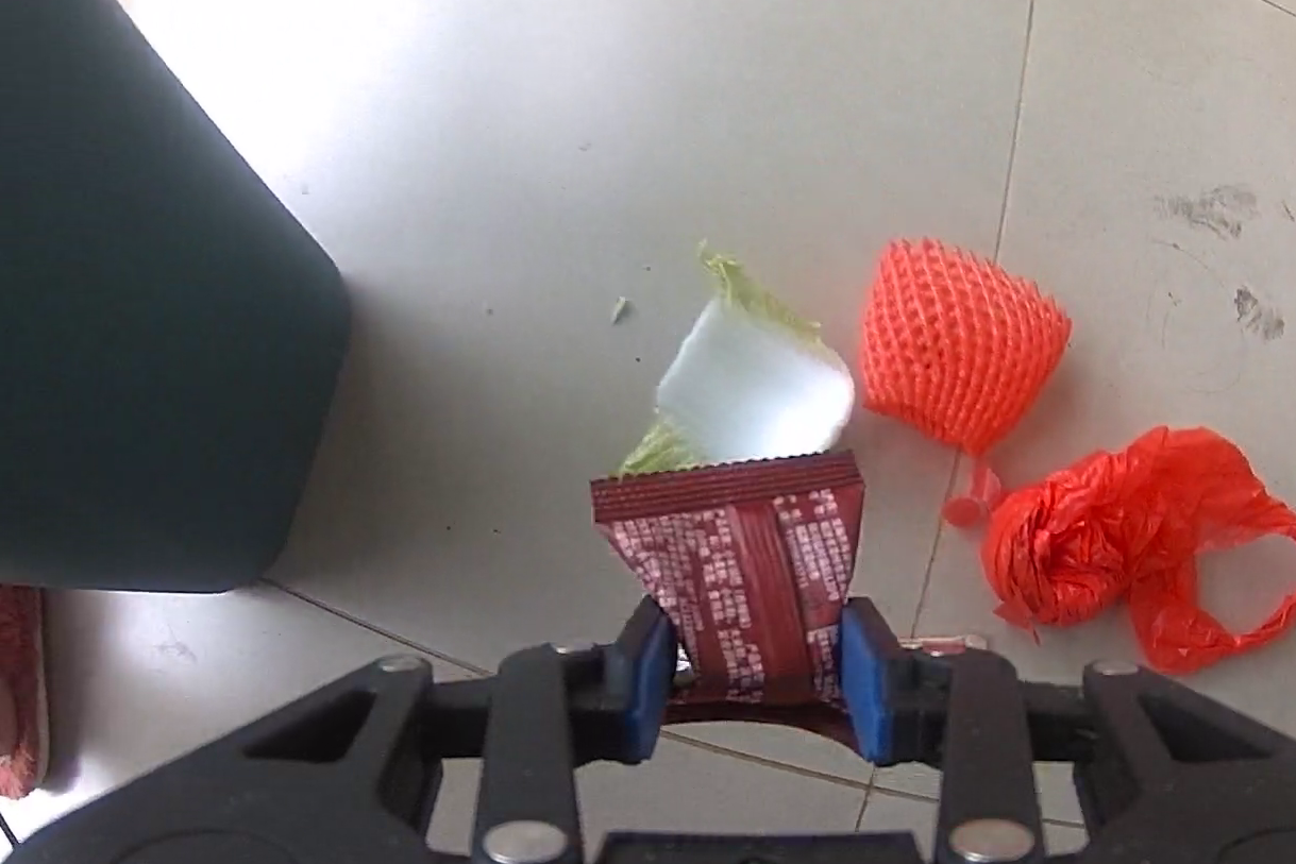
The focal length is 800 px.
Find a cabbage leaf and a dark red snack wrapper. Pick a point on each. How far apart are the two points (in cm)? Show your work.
Cabbage leaf: at (753, 397), depth ≈ 34.8 cm
Dark red snack wrapper: at (742, 557), depth ≈ 12.5 cm
Difference across the image ≈ 3.3 cm
Depth difference = 34.8 - 12.5 = 22.3 cm
Distance = √(difference across the image² + depth difference²) = √(3.3² + 22.3²) = 22.5 cm
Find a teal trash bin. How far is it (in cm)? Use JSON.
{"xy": [110, 344], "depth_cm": 19.3}
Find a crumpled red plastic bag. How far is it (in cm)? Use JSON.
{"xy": [1130, 546], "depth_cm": 31.4}
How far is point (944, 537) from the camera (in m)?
0.350
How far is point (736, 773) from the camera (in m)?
0.326
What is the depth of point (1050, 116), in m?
0.408
